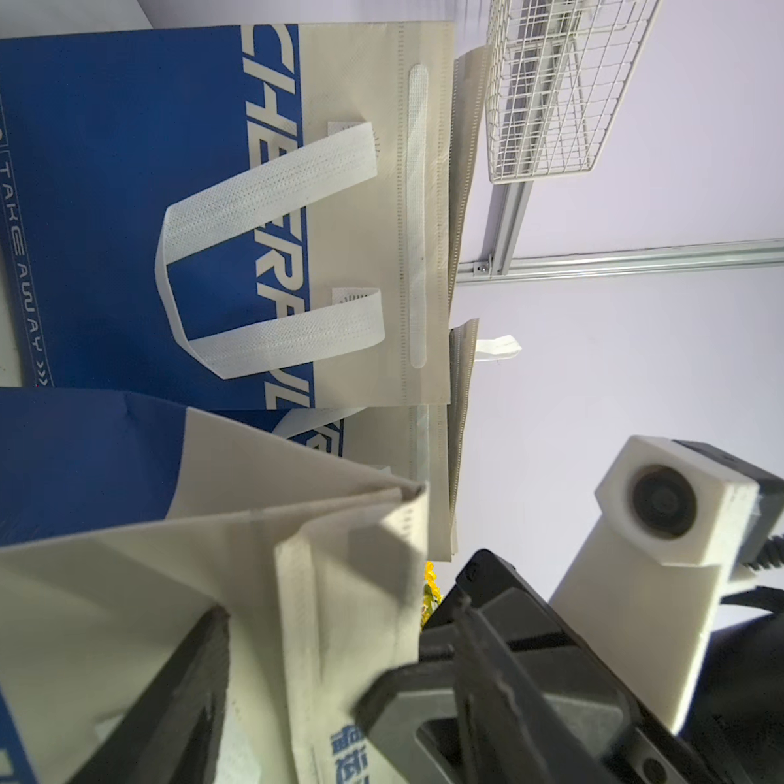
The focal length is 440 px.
Move the jaws to point at the white handle @ (x=233, y=208): how far each way, in millimeters? No need to be exact. Format: JSON Use signs: + is right and down.

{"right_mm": -59, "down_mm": -62}

Would the white handle @ (x=233, y=208) remain out ahead of the end effector after it moves 100 mm forward? Format: JSON

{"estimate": true}

